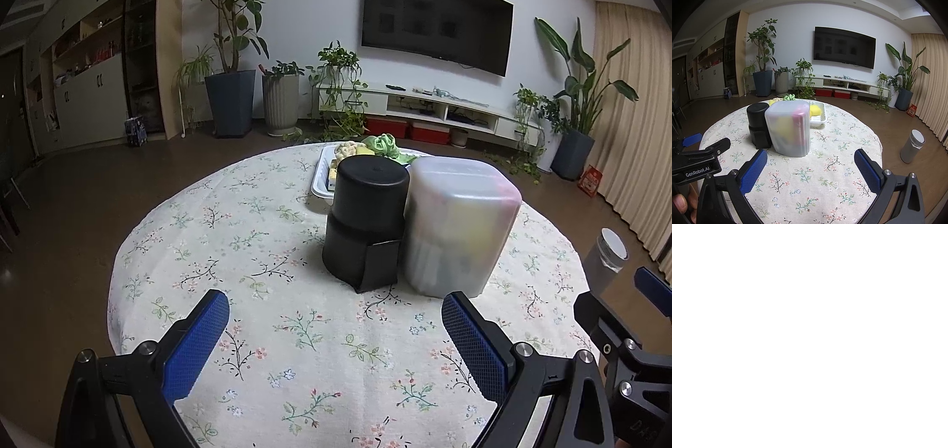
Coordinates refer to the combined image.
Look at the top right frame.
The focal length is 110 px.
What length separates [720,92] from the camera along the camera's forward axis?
2.075 meters

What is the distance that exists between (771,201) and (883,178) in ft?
0.672

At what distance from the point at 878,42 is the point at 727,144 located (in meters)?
2.822

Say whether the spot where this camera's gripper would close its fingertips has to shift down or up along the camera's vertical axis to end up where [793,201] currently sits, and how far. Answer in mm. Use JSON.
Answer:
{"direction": "down", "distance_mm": 125}

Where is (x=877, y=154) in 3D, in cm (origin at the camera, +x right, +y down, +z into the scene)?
(21.1, 10.7, 27.2)

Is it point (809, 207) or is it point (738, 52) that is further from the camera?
point (738, 52)

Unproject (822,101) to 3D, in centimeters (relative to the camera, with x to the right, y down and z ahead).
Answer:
(22.8, -33.0, 188.3)

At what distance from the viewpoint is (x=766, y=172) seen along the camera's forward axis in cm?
21.5

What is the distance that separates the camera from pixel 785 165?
241 millimetres

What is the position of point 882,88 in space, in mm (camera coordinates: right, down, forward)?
(1499, -667, 1768)

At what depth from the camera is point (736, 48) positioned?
1.539m

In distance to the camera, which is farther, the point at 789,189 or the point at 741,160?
the point at 741,160

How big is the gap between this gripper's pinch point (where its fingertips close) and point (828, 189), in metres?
0.133

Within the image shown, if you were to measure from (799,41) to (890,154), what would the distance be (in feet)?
8.003

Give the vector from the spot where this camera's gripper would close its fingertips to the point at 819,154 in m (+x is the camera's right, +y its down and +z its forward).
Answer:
(0.024, 0.057, 0.150)

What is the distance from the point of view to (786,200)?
16.3 centimetres

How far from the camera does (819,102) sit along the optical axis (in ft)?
1.744

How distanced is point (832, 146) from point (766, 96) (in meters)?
2.057

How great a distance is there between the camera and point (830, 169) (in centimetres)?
23.5

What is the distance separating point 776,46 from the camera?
1800mm

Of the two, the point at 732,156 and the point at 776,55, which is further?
the point at 776,55

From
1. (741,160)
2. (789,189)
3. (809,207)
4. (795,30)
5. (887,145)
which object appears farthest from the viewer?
(795,30)

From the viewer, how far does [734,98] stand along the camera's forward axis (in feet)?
6.524

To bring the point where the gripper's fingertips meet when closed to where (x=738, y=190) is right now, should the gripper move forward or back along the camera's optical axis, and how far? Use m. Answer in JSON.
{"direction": "back", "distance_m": 0.088}

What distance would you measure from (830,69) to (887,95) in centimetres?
137.4

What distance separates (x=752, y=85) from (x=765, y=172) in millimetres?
2532

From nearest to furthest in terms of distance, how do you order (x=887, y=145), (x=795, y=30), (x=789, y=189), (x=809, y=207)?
(x=809, y=207) < (x=789, y=189) < (x=887, y=145) < (x=795, y=30)
